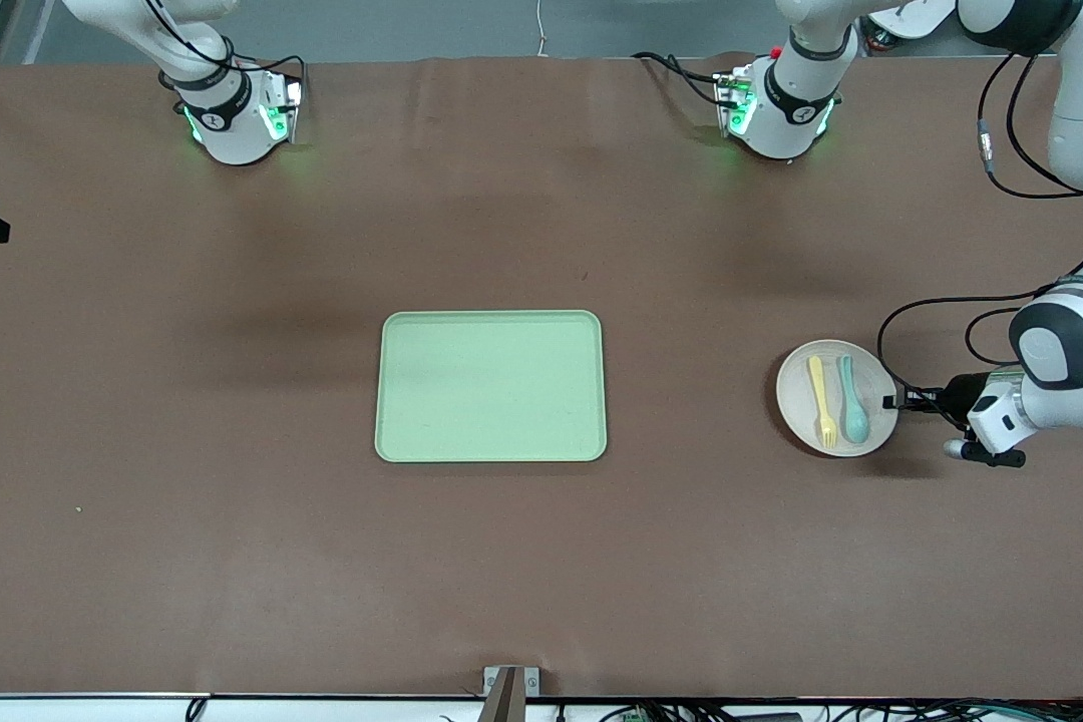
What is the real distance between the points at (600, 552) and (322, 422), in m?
0.505
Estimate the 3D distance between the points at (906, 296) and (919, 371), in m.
0.144
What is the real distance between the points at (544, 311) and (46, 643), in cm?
93.4
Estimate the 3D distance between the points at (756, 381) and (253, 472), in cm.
85.5
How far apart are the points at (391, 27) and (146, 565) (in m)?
2.213
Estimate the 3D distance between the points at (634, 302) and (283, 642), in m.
0.797
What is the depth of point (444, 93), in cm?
134.5
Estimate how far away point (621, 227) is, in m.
1.240
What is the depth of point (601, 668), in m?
0.973
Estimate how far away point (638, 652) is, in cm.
98.1
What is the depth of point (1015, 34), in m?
0.670
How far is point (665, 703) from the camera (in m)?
0.958
